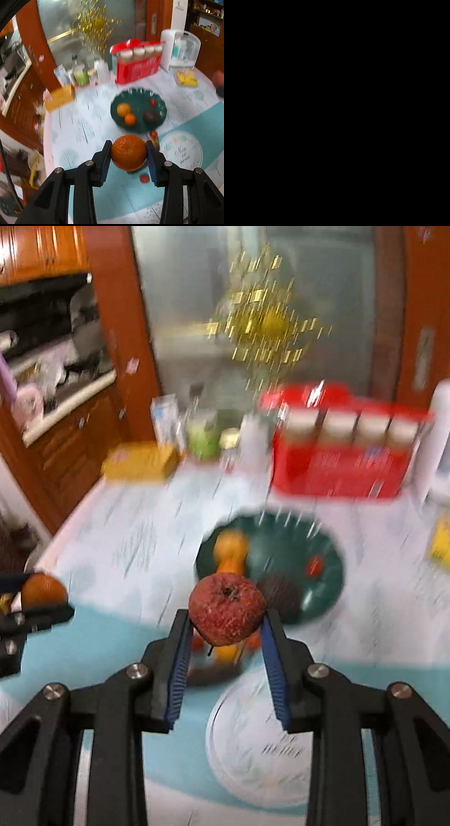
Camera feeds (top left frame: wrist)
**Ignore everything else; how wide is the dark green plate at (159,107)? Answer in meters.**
I'd say 0.240 meters.

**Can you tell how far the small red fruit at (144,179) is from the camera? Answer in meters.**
0.289 meters from the camera.

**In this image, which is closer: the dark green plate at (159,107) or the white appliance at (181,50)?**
The dark green plate is closer to the camera.

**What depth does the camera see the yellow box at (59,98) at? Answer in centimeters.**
Roughly 46.4 centimeters.

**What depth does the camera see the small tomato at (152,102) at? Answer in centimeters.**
Around 45.7 centimeters.

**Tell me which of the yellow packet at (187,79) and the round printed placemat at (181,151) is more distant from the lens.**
I think the yellow packet.

